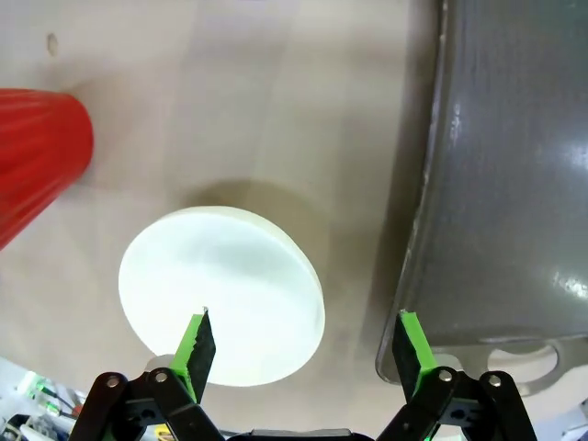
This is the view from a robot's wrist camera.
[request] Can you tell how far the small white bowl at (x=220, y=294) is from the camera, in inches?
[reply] The small white bowl at (x=220, y=294) appears at a camera distance of 6.3 inches.
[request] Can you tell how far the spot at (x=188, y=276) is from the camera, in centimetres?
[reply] From the viewpoint of this photo, the spot at (x=188, y=276) is 15.7 centimetres away.
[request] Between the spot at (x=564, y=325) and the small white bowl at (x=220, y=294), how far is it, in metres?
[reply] The vector from the small white bowl at (x=220, y=294) to the spot at (x=564, y=325) has a length of 0.283 metres.
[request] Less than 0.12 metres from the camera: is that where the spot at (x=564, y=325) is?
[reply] nope
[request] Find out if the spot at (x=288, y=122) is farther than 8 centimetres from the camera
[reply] yep
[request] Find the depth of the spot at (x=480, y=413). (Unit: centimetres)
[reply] Measured from the camera, the spot at (x=480, y=413) is 7.9 centimetres away.
